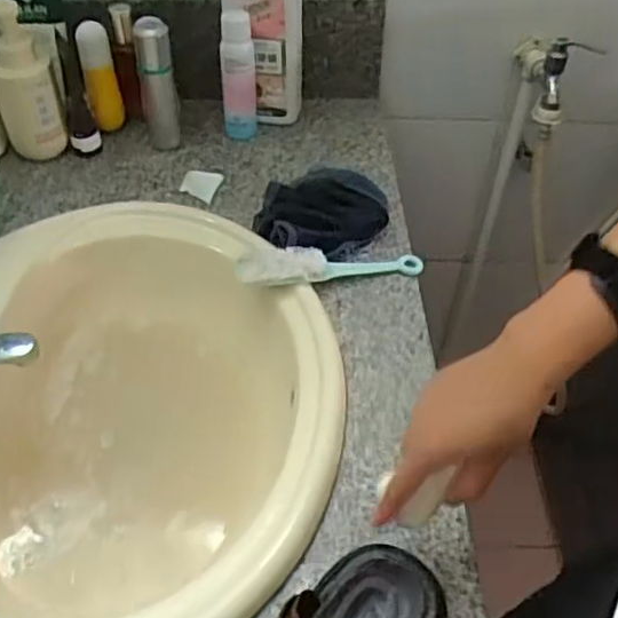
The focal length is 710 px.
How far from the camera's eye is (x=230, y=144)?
0.944 m

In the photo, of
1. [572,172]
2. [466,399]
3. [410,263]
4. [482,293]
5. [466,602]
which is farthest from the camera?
[482,293]

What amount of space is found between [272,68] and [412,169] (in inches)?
13.26

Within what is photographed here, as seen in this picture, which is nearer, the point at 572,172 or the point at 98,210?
the point at 98,210

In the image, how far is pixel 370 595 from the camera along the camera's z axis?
20.22 inches

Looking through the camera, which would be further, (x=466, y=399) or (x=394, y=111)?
(x=394, y=111)

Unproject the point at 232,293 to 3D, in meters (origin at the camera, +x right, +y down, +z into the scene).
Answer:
(-0.084, -0.017, 0.782)

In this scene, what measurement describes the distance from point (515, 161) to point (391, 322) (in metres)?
0.539

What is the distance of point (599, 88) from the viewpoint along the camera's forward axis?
103.4 centimetres

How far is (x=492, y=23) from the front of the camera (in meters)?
0.993

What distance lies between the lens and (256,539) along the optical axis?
568 mm

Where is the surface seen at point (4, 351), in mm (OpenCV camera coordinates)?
(-272, 38, 628)

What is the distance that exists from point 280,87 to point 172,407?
454 millimetres

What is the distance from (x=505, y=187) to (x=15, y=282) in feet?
2.591

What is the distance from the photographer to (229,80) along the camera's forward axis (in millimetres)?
908

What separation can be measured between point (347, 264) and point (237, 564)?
1.103 feet

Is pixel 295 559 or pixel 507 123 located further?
pixel 507 123

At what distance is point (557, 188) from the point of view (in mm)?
1138

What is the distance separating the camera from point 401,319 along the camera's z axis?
0.738 metres

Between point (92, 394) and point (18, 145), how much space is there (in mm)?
350

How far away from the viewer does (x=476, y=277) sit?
1.313 metres

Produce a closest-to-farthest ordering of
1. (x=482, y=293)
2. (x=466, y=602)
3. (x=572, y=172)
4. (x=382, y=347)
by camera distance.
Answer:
(x=466, y=602), (x=382, y=347), (x=572, y=172), (x=482, y=293)

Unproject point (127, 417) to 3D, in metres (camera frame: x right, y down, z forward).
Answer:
(-0.188, 0.112, 0.736)
